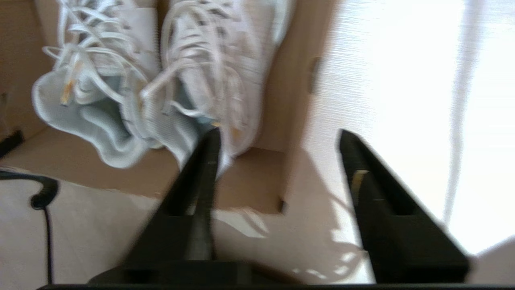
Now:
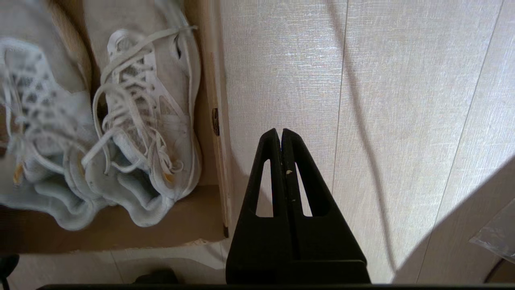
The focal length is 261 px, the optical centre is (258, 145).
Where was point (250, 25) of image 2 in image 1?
out of view
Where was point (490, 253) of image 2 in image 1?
out of view
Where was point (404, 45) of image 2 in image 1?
out of view
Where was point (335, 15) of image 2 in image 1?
out of view
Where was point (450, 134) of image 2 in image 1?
out of view
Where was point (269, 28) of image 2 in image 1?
out of view
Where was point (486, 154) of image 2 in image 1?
out of view
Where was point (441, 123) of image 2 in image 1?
out of view
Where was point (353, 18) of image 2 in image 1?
out of view
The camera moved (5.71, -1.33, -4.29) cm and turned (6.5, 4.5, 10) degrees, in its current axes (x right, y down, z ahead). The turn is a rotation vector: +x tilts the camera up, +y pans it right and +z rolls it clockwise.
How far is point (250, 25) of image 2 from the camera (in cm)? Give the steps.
In image 1: out of view, so can't triangulate
Depth: about 31.6 cm
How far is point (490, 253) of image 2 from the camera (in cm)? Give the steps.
In image 1: out of view, so can't triangulate
Depth: about 51.3 cm
